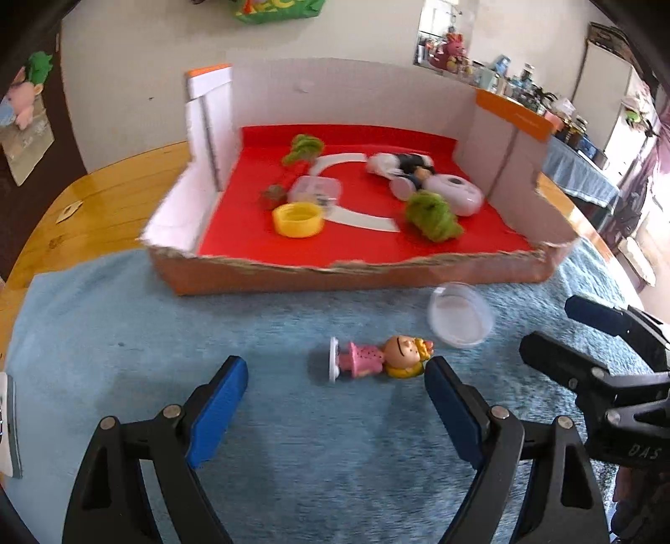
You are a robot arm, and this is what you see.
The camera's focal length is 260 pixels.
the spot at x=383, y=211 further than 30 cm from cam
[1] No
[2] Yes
[1]
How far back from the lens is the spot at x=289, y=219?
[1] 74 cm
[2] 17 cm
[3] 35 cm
[2]
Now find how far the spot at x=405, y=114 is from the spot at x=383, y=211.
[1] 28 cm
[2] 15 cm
[2]
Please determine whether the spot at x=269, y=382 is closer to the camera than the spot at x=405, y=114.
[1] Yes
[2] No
[1]
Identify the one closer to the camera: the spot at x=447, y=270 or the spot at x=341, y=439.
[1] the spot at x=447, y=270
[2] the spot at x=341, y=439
[2]
